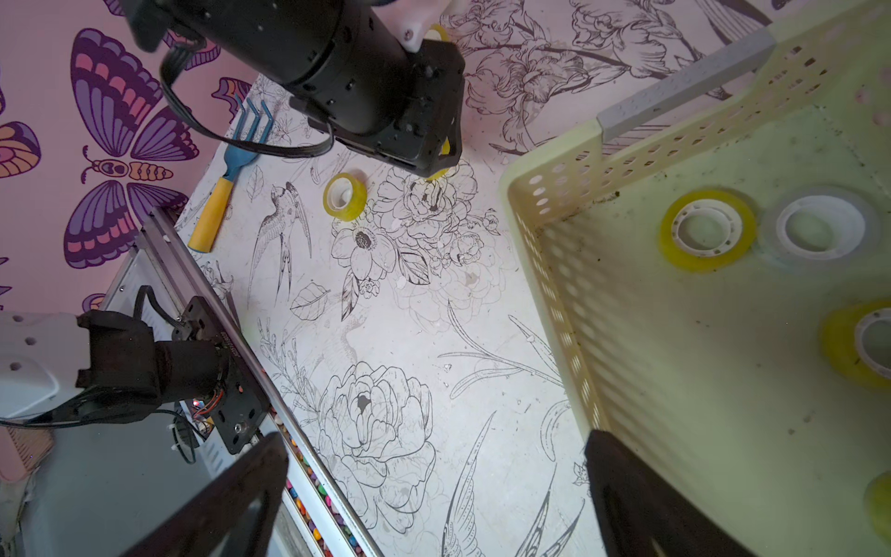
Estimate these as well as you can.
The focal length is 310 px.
**how far to the yellow roll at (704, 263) from the fingertips
Answer in centimeters.**
~21.5 cm

